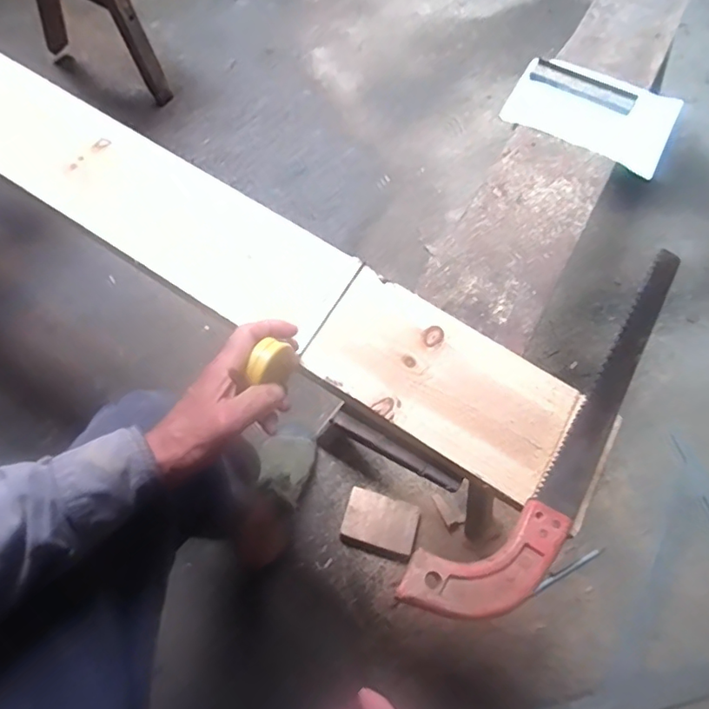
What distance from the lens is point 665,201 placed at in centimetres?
128.2

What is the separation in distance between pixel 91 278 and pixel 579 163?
36.20 inches

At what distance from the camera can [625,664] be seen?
0.85 metres

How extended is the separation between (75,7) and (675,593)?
1.90 meters

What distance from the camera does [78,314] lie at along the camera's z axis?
3.468ft

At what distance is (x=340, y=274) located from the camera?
54.7 cm

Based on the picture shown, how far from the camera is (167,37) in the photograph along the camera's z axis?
1.51 m

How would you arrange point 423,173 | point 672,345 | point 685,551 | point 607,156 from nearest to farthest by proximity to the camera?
point 607,156, point 685,551, point 672,345, point 423,173

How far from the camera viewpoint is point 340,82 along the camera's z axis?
145.3cm

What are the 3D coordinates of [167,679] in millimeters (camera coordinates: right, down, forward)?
(-290, 503, 836)

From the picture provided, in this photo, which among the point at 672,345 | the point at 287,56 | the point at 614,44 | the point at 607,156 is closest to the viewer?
the point at 607,156

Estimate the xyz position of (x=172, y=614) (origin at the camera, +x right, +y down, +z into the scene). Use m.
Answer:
(-0.286, 0.410, 0.850)

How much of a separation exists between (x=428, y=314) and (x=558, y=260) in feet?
0.61

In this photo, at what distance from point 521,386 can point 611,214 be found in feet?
3.10

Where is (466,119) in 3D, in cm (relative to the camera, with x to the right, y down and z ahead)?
(29.4, -61.9, 142.2)

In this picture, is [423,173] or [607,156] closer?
[607,156]

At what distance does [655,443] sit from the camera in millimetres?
1006

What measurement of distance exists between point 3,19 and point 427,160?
1.19m

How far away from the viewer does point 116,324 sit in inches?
41.36

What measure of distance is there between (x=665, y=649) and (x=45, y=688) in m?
0.88

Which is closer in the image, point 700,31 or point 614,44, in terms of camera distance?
point 614,44

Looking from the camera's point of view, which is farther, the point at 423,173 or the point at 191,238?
the point at 423,173

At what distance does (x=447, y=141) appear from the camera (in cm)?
139.0
